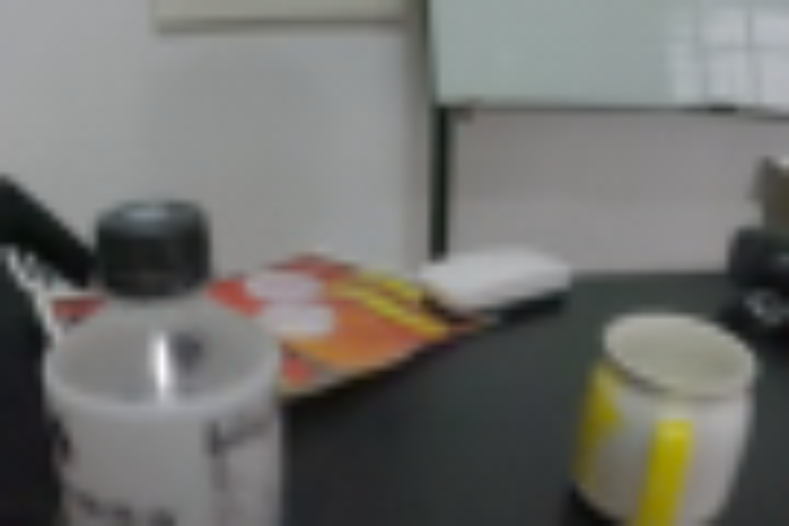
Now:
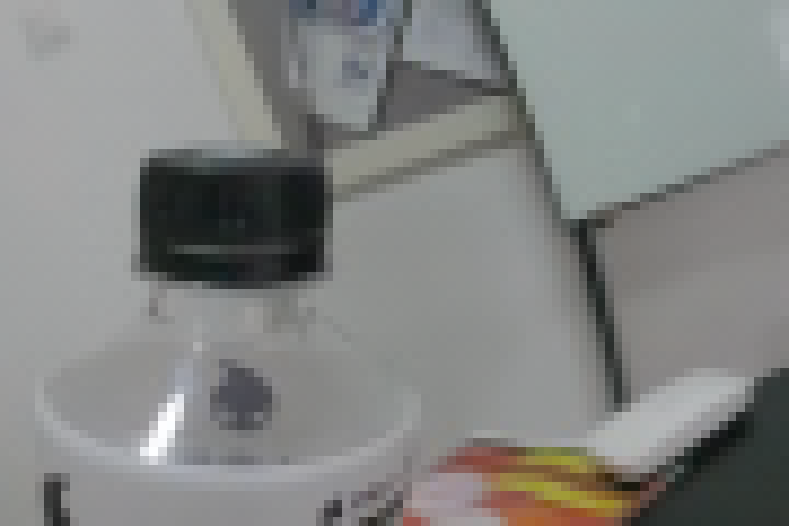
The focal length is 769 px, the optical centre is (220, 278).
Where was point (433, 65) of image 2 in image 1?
out of view
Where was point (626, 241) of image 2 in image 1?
[481, 135]
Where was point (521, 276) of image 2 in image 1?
[371, 147]
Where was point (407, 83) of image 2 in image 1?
out of view
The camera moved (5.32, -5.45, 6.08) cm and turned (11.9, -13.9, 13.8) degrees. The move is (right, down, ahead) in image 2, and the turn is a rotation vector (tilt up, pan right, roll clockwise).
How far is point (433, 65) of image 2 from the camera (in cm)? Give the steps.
Match in image 1: out of view, so can't triangulate
Depth ≈ 115.9 cm
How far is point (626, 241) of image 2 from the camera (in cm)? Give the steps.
Match in image 1: (481, 135)
Lens distortion: too large to triangulate
Depth ≈ 112.2 cm
